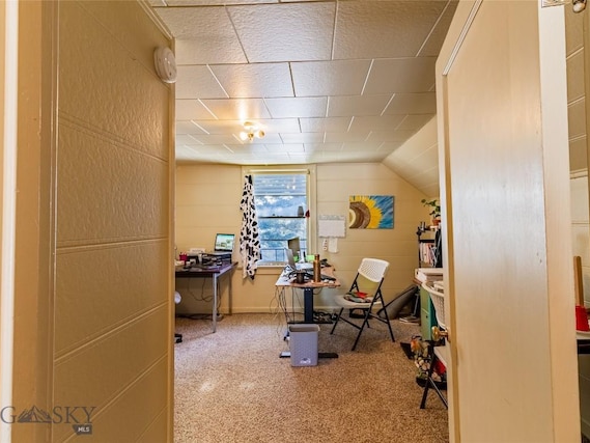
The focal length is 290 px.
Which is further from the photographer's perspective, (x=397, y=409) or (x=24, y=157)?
(x=397, y=409)

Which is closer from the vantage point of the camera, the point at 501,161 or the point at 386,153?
the point at 501,161

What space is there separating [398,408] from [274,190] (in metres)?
3.18

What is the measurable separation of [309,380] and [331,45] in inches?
95.8

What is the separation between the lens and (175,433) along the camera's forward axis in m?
1.83

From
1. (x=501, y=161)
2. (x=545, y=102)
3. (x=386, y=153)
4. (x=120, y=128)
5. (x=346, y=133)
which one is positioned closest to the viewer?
(x=545, y=102)

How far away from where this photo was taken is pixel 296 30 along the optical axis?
131 centimetres

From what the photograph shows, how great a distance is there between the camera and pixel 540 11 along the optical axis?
46cm

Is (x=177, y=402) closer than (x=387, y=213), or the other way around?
(x=177, y=402)

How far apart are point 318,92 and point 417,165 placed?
1.98m

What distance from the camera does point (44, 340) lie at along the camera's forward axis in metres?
0.56

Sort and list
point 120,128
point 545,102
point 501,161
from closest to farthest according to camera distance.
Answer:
1. point 545,102
2. point 501,161
3. point 120,128

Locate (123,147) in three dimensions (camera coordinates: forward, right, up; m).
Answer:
(0.91, -0.54, 0.23)

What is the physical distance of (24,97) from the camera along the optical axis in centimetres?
51

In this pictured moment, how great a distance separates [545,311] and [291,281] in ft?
8.31

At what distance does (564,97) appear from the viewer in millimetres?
450

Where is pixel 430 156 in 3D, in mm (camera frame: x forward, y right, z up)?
(2975, 1433, 690)

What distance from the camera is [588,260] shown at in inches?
41.6

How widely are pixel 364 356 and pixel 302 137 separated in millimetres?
2305

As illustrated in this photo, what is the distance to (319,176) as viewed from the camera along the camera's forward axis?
14.1 ft

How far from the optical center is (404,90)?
6.32 feet

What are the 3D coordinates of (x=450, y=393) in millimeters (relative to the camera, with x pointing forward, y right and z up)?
(1004, 554, -612)

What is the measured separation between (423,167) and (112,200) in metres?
3.29
